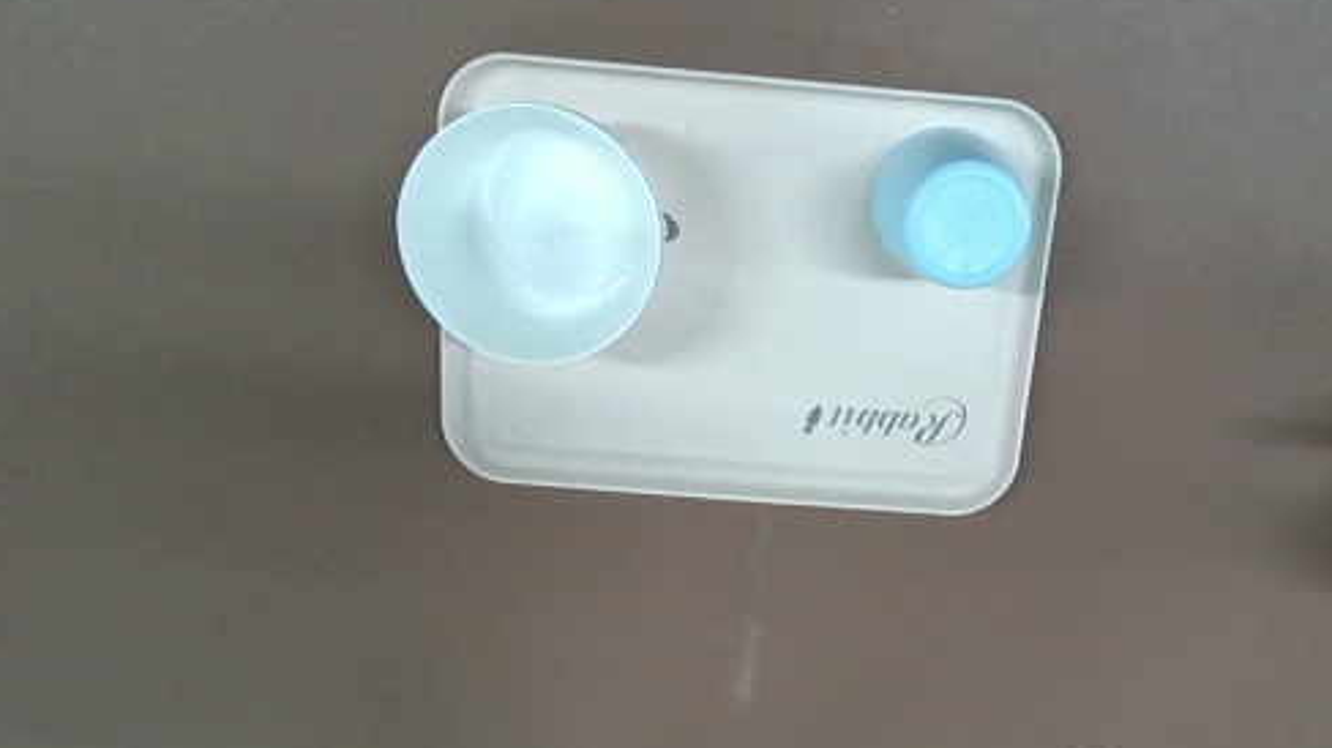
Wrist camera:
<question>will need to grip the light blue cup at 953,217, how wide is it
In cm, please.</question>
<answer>It's about 6.0 cm across.</answer>
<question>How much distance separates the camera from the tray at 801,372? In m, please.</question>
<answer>I'd estimate 0.559 m.</answer>
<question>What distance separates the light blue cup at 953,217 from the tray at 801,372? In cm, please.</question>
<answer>The distance is about 14.7 cm.</answer>
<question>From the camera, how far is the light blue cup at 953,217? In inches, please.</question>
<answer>Roughly 17.5 in.</answer>
